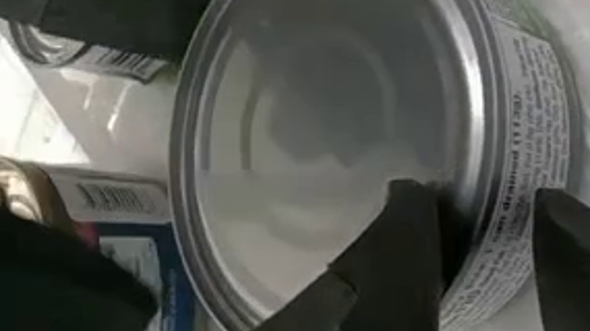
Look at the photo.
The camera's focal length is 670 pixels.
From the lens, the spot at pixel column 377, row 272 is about 0.075 meters away.
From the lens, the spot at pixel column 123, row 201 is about 0.204 meters away.
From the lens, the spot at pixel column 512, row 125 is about 0.099 meters away.
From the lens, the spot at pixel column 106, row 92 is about 0.255 meters away.
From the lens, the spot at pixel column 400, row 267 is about 0.076 meters away.
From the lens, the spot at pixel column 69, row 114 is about 0.274 meters away.
